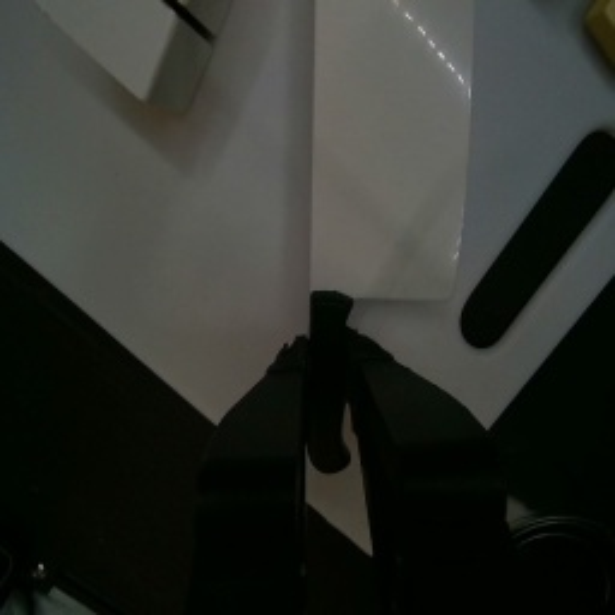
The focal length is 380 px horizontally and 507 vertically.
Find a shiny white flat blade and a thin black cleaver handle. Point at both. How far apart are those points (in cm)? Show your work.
Shiny white flat blade: pixel (385, 169), depth ≈ 13.4 cm
Thin black cleaver handle: pixel (330, 325), depth ≈ 12.8 cm
Gap across the image ≈ 4.6 cm
Depth gap = 13.4 - 12.8 = 0.6 cm
Total distance = √(gap across the image² + depth gap²) = √(4.6² + 0.6²) = 4.6 cm
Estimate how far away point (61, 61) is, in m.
0.150
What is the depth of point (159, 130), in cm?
15.5
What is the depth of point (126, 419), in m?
0.182
